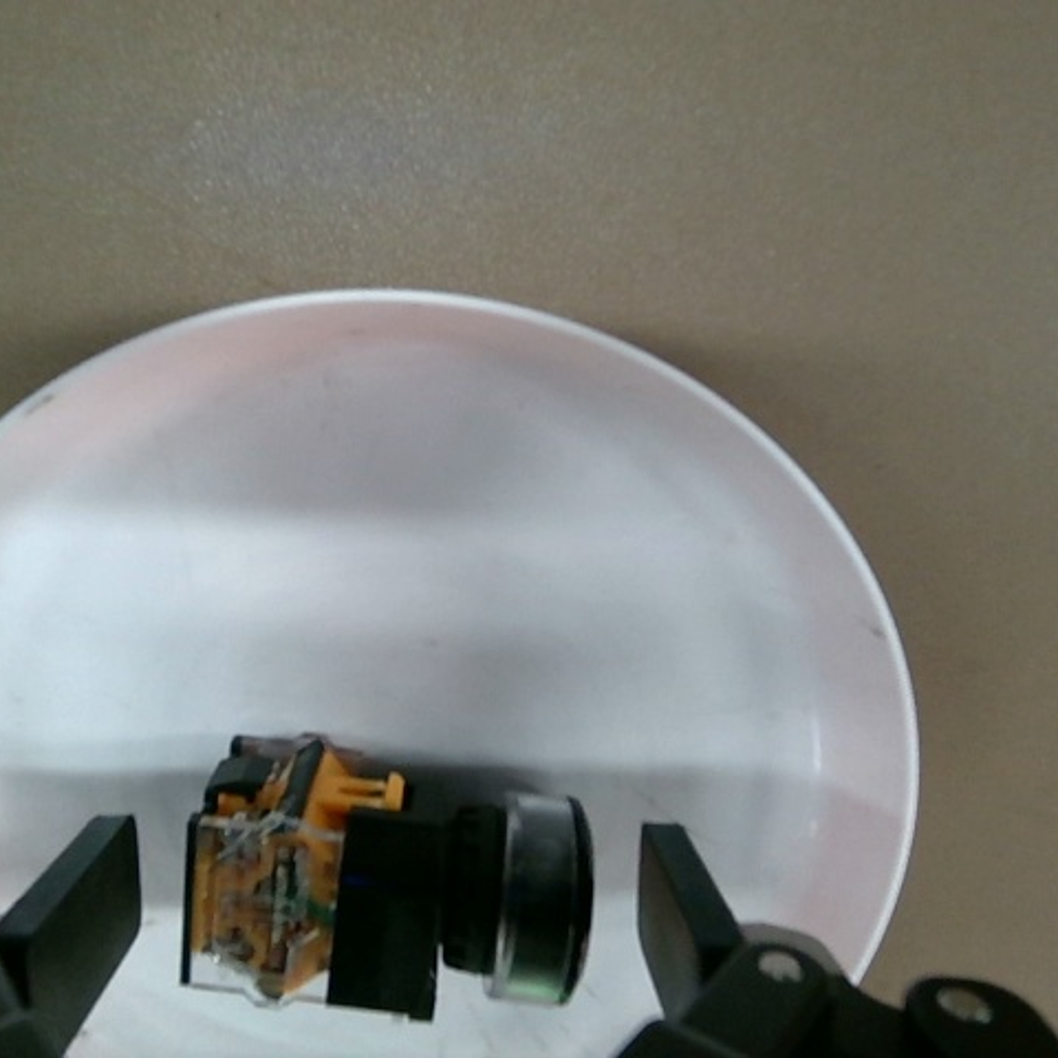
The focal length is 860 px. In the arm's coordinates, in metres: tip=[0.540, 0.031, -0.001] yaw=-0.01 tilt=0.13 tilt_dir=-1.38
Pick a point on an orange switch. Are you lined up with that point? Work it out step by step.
Orange switch: pixel (303, 891)
Spot straight below the gripper: (396, 843)
Gap right in the image ≈ -0.014 m
Gap up in the image ≈ 0.009 m, after correcting for the viewing angle (in raw pixels, the point is below the landing spot)
Image right, in the arm's axes = (cos(yaw), sin(yaw)) = (cos(-0.01), sin(-0.01)) = (1.000, -0.010)
Image up, in the arm's axes = (-sin(yaw), cos(yaw)) = (0.010, 1.000)
Move = gap right × image right + gap up × image up = -0.014 × (1.000, -0.010) + 0.009 × (0.010, 1.000) = (-0.014, 0.009) m
Goal = tip + move = (0.540, 0.031) + (-0.014, 0.009) = (0.526, 0.040) m
Distance to move = √((-0.014)² + 0.009²) = 0.017 m
Lined up (within 0.02 m)? 0.017 < 0.02, so yes
